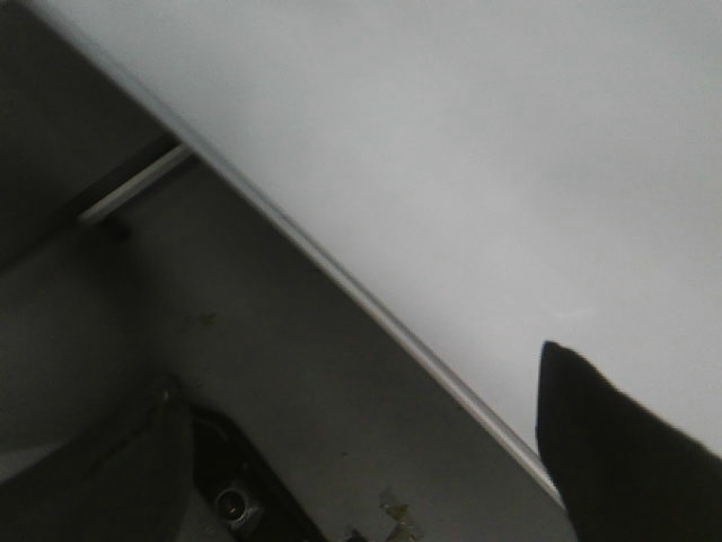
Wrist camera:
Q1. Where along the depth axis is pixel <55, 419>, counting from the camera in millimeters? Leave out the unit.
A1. 1080

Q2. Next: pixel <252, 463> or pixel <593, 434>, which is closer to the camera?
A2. pixel <593, 434>

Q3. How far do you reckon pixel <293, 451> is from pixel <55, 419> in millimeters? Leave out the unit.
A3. 463

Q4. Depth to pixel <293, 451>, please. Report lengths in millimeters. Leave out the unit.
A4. 1063

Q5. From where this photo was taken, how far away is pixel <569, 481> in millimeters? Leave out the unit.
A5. 102

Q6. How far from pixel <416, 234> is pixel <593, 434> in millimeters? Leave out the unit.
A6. 327

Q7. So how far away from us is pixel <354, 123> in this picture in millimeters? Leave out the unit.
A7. 418

